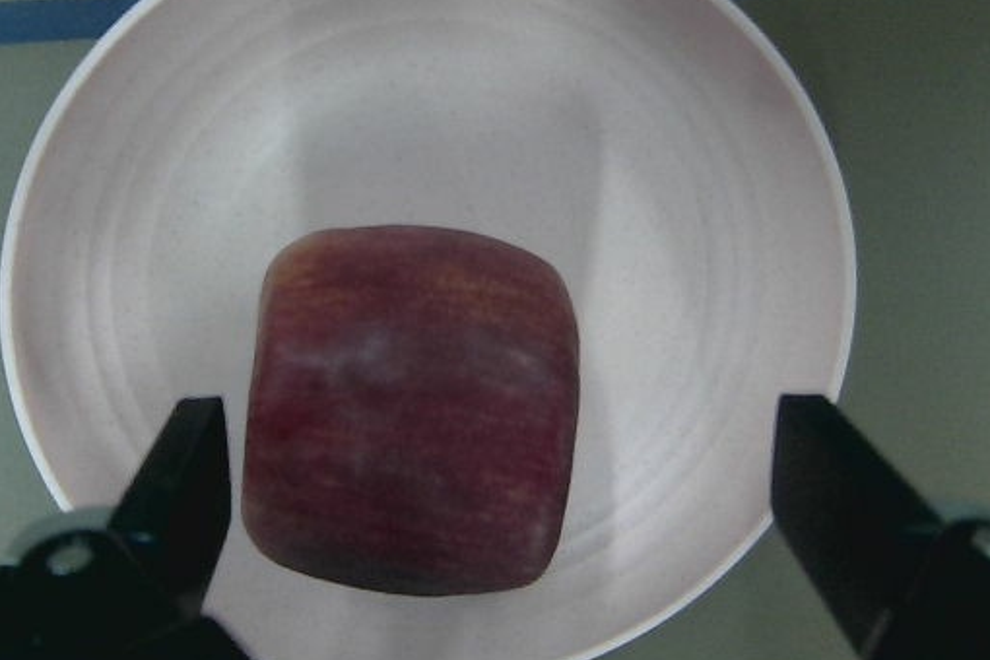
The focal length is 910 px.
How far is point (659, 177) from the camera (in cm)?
22.1
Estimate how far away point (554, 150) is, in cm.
22.1
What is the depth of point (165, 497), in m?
0.113
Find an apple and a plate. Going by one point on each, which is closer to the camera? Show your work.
Apple: at (408, 437), depth ~ 15.8 cm
Plate: at (437, 68), depth ~ 21.3 cm
Depths: 15.8 < 21.3
Answer: apple
